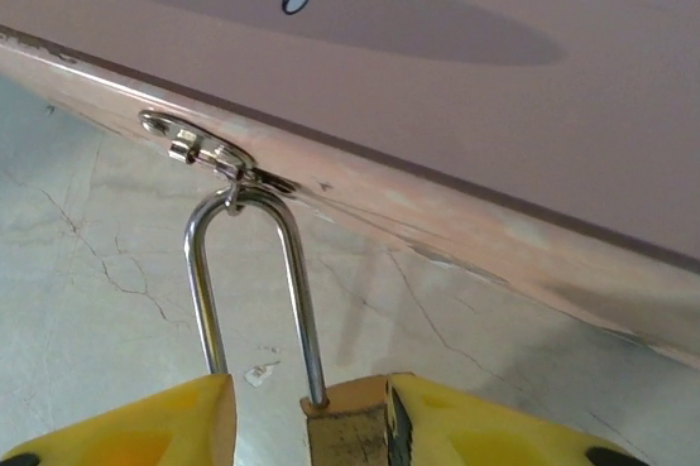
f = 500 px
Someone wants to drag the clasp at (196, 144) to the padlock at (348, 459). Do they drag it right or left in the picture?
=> Right.
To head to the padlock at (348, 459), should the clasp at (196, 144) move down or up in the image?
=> Down.
